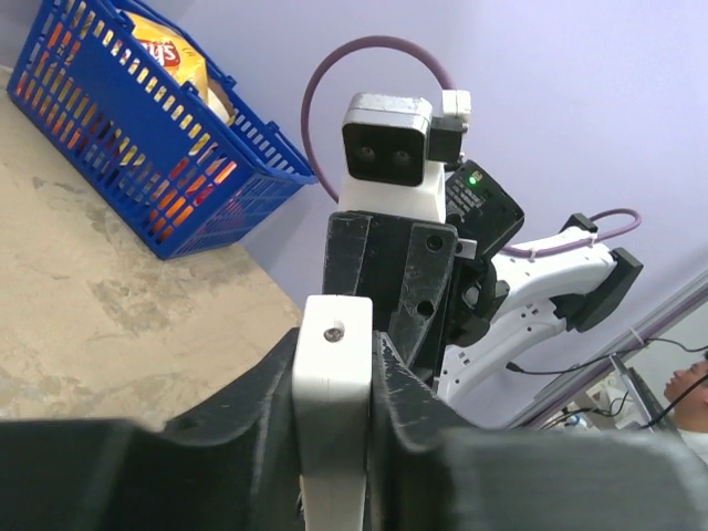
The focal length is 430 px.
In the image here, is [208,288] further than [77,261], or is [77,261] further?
[208,288]

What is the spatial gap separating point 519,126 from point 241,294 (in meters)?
0.551

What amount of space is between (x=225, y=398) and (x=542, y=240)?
426 mm

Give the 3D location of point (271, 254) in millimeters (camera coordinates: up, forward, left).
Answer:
(28, 873, 181)

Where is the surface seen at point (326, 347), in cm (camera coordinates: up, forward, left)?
(-2.0, 10.8, 0.9)

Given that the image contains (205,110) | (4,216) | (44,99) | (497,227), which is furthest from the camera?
(44,99)

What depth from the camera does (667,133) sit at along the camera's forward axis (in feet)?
2.282

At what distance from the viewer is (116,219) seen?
58.7 centimetres

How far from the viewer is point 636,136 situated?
2.316 feet

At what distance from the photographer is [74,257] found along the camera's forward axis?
478 millimetres

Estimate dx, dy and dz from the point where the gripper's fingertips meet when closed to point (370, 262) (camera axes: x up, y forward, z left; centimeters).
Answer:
(2.8, 7.6, -1.3)

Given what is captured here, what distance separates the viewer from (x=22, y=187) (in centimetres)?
49.4

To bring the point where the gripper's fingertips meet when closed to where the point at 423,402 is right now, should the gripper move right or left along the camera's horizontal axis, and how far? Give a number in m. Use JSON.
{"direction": "right", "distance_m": 0.020}

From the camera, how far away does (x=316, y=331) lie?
0.370 ft

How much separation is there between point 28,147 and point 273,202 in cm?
34.0

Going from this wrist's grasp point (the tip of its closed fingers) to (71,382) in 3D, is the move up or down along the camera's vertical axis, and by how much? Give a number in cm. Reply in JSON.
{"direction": "down", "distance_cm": 7.4}

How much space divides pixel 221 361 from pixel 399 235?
0.403m

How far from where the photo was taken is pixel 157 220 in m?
0.583

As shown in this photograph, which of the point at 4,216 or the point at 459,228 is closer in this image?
the point at 459,228

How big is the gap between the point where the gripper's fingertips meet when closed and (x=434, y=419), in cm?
7.5

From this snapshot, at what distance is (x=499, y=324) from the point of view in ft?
1.755

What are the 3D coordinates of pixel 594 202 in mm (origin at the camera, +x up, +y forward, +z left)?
(114, 736, -401)

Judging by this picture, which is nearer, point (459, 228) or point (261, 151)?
point (459, 228)

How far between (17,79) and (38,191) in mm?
207

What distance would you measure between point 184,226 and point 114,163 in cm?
12.9

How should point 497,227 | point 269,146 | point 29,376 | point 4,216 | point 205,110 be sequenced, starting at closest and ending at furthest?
point 497,227, point 29,376, point 4,216, point 205,110, point 269,146

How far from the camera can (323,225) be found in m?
0.843
